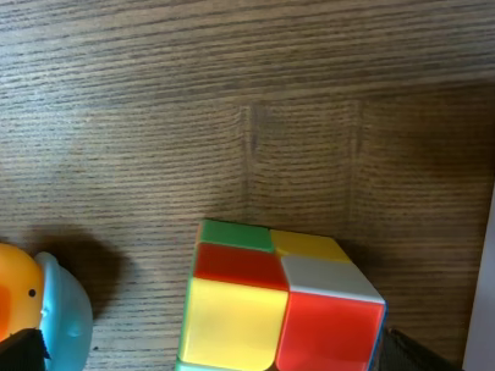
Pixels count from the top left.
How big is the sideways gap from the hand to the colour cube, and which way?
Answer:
0.020 meters to the right
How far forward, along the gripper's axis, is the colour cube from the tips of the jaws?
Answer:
0.008 meters
